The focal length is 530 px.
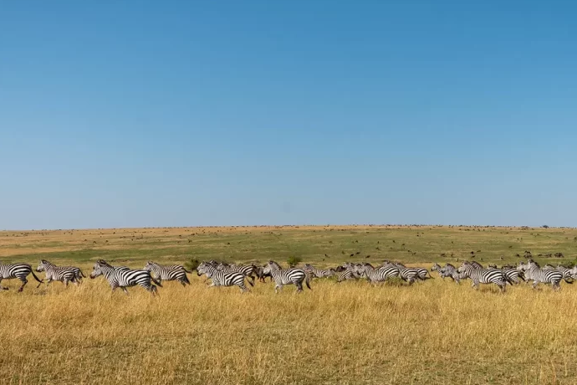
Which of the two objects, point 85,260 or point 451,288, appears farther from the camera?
point 85,260

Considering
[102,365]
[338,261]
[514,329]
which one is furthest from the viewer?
[338,261]

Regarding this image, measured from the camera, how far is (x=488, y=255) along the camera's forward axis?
5119 cm

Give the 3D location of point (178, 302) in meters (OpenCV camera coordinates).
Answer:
(-3.68, 3.71, 17.90)

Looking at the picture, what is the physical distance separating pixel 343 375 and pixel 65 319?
914cm

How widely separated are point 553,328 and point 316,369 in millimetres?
7091

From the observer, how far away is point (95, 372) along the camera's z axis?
10155 mm

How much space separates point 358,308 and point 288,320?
295cm

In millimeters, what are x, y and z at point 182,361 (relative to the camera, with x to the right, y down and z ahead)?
(-2121, 3396, 10697)

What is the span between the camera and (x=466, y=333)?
12.9 metres

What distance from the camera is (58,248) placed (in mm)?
69099

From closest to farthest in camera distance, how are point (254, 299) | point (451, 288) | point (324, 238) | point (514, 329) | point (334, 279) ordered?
point (514, 329) → point (254, 299) → point (451, 288) → point (334, 279) → point (324, 238)

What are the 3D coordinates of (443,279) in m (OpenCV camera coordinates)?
(8.46, 4.78, 28.39)

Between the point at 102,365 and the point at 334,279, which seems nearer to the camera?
the point at 102,365

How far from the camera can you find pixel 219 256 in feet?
175

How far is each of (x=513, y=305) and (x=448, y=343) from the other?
6559 millimetres

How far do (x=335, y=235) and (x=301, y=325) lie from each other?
62.5m

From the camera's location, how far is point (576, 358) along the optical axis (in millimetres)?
11005

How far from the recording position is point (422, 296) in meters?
20.0

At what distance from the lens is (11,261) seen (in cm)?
5129

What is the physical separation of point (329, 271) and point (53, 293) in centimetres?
1700

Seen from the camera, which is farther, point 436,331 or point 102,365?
point 436,331

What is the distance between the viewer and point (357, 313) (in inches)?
626
